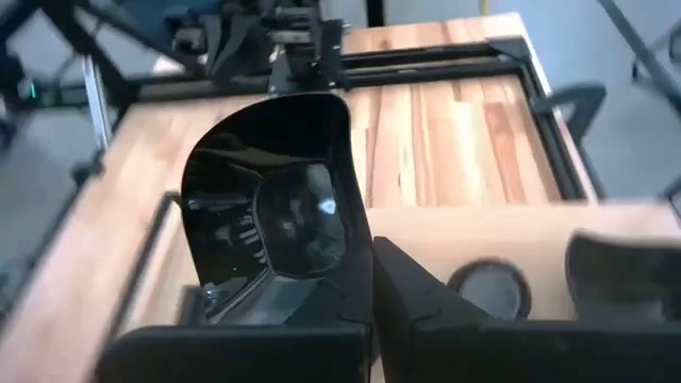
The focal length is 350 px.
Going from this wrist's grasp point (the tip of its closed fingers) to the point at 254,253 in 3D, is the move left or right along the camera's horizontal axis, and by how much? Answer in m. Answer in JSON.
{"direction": "left", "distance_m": 0.044}

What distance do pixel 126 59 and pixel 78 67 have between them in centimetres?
10.0

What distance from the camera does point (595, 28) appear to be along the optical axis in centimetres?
192.7

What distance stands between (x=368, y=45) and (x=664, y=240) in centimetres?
56.3

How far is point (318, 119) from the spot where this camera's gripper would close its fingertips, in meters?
0.053

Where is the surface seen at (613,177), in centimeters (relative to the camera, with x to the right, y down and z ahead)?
(113.5, -6.9, 140.7)

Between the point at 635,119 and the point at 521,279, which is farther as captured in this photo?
the point at 635,119

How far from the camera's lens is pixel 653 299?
0.718 feet

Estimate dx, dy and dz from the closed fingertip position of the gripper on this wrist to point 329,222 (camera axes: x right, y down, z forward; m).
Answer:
(-0.014, -0.008, 0.018)

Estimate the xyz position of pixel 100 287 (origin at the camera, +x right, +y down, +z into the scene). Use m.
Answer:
(-0.321, 0.127, 0.462)

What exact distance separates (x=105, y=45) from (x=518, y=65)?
729mm

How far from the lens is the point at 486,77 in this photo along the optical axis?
1.889ft

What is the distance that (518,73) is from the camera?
0.562 meters

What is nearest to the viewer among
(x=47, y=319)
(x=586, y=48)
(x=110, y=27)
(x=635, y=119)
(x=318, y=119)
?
(x=318, y=119)

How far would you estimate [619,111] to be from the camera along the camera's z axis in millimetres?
1575

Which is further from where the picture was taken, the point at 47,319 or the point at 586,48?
the point at 586,48

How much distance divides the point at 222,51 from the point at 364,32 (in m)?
0.416

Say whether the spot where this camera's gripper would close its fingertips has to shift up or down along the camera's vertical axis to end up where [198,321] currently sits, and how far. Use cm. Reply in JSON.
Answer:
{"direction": "down", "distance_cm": 7.3}

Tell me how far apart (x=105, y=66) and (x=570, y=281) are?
745 mm

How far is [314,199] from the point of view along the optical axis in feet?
0.431

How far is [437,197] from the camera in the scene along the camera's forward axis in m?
0.462

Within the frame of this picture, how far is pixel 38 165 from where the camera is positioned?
0.631 m

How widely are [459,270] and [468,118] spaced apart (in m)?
0.351

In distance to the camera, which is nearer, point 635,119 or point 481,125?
point 481,125

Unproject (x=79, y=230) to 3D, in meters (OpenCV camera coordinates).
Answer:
(-0.397, 0.056, 0.525)

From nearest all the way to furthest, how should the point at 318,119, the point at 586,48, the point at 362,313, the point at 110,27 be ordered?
the point at 362,313
the point at 318,119
the point at 110,27
the point at 586,48

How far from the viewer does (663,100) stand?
61.78 inches
